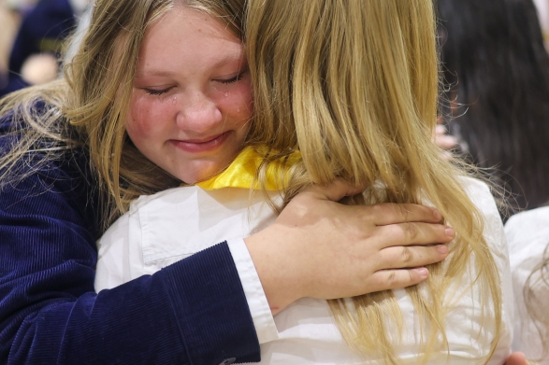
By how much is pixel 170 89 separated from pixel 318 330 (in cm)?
40

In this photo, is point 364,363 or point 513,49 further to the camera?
point 513,49

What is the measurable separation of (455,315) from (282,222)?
26cm

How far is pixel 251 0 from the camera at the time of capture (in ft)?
3.61

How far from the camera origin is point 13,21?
31.6 ft

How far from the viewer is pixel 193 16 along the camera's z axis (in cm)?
113

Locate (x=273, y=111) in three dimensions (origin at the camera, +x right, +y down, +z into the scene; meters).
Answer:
(0.00, -0.10, 1.10)

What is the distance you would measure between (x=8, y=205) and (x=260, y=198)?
0.34 m

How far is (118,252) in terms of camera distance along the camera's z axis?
1.11 meters

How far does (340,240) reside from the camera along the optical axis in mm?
1047

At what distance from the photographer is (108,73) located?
1.18 metres

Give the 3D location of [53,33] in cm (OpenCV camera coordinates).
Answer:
(-112, -76, 417)

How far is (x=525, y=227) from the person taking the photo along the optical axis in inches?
60.2

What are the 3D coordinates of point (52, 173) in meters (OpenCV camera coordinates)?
(-0.32, -0.01, 1.20)

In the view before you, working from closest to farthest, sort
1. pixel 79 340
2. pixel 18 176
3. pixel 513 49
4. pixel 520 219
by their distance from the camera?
pixel 79 340 < pixel 18 176 < pixel 520 219 < pixel 513 49

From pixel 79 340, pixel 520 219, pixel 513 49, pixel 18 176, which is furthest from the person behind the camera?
pixel 513 49

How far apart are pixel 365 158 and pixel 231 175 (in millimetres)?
186

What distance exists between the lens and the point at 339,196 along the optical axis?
3.58 ft

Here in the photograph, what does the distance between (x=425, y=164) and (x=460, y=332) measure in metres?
0.23

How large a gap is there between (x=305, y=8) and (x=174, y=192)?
12.1 inches

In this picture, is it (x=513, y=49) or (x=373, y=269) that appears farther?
(x=513, y=49)

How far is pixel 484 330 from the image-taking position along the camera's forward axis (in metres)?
1.13
